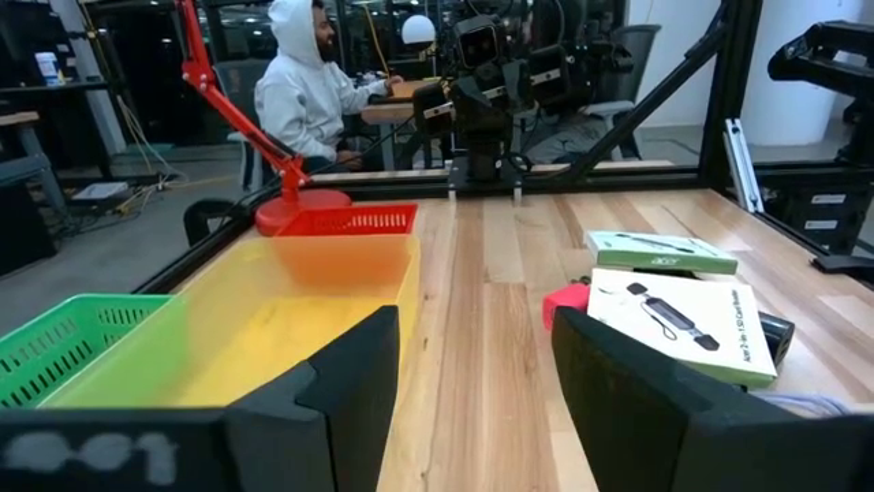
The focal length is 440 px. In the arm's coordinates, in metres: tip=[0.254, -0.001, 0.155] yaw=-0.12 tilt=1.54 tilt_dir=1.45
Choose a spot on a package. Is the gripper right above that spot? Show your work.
Package: at (687, 316)
Going straight down, the gripper lands: below the image
Error right in the image ≈ 0.166 m
Error up in the image ≈ 0.189 m
Image right, in the arm's axes = (cos(yaw), sin(yaw)) = (cos(-0.12), sin(-0.12)) = (0.993, -0.120)
Image up, in the arm's axes = (-sin(yaw), cos(yaw)) = (0.120, 0.993)
Move = error right × image right + error up × image up = 0.166 × (0.993, -0.120) + 0.189 × (0.120, 0.993) = (0.188, 0.168) m
New position = tip + move = (0.254, -0.001) + (0.188, 0.168) = (0.442, 0.167) m
Distance to move = √(0.188² + 0.168²) = 0.252 m
Lined up (within 0.02 m)? 0.252 ≥ 0.02, so no
